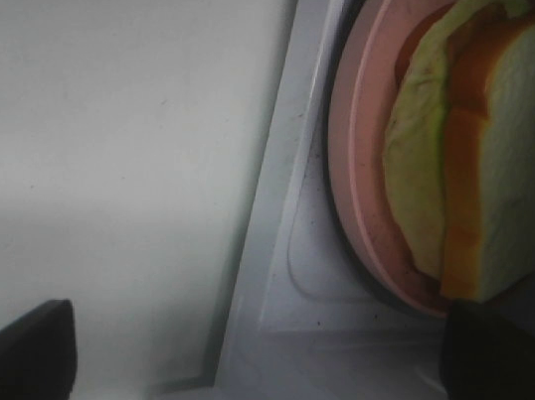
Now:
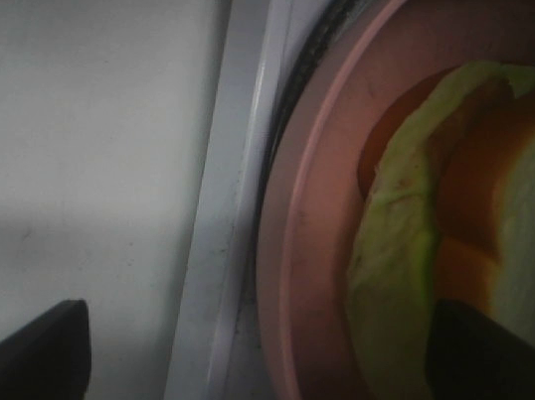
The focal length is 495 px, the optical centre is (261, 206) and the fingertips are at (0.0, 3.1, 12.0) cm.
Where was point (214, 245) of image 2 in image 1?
[293, 113]
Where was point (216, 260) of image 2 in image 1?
[294, 123]
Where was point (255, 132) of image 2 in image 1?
[328, 31]
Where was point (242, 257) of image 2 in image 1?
[313, 123]
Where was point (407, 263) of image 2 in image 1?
[426, 128]
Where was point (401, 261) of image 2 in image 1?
[422, 126]
